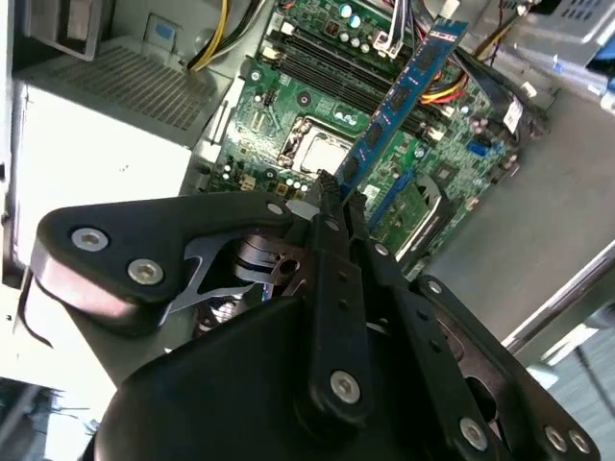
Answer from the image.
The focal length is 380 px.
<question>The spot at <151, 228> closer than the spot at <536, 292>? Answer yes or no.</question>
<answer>yes</answer>
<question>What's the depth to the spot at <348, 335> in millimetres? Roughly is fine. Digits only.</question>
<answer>75</answer>
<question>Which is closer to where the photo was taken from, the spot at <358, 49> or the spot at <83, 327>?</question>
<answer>spot at <83, 327></answer>
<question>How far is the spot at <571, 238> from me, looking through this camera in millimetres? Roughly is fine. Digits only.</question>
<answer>269</answer>
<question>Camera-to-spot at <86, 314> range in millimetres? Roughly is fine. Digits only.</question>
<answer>69</answer>
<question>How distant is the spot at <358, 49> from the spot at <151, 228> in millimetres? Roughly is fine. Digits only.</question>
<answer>261</answer>
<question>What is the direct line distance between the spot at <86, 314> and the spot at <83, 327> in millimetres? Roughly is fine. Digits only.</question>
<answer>3</answer>
